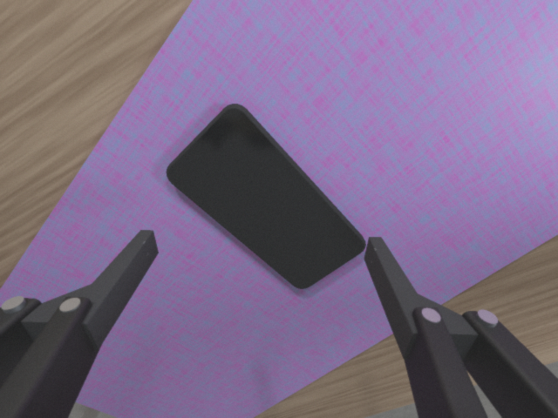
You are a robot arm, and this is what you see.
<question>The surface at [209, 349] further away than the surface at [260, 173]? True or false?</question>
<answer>True</answer>
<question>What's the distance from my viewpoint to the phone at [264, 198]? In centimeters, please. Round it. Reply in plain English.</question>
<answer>I'd say 19 centimeters.</answer>
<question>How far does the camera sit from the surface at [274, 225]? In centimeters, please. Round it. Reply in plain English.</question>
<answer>Somewhere near 20 centimeters.</answer>
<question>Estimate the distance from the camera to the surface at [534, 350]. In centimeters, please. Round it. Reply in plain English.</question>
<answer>29 centimeters, roughly.</answer>
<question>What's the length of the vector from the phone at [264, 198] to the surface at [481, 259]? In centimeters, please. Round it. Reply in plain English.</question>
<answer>Around 19 centimeters, point to point.</answer>
